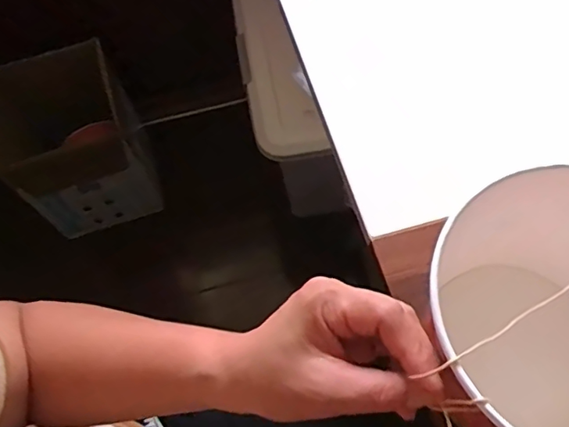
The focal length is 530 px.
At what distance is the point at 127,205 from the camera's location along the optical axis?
118.9 centimetres

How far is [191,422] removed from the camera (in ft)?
1.600

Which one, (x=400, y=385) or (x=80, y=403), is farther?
(x=80, y=403)

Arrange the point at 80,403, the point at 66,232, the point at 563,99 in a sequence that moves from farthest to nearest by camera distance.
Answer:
1. the point at 66,232
2. the point at 563,99
3. the point at 80,403

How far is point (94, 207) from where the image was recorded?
114.8 centimetres

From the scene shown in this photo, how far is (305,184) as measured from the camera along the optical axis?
1268 millimetres

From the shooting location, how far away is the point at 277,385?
27.4 cm

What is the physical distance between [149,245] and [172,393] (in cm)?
119.5

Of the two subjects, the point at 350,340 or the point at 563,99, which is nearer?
the point at 350,340

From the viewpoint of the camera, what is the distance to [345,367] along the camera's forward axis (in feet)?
0.883

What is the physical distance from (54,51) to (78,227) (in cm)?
37.3

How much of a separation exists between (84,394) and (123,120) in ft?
3.436

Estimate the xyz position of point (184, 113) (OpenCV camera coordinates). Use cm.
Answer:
(-25.4, -25.4, 135.5)

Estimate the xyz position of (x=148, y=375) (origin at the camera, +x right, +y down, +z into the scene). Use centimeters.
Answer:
(-8.1, 9.7, 32.1)

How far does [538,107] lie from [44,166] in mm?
855

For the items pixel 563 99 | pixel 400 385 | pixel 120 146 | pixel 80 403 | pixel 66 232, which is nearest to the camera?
pixel 400 385

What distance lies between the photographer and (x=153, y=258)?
4.917ft

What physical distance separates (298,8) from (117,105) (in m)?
0.822

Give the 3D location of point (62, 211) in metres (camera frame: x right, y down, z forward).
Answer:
(-0.461, -0.004, 1.121)

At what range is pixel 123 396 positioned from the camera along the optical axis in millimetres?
331

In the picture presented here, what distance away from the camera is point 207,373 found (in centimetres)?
30.2

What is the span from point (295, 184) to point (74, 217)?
49.4 cm

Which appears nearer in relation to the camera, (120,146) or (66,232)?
(120,146)
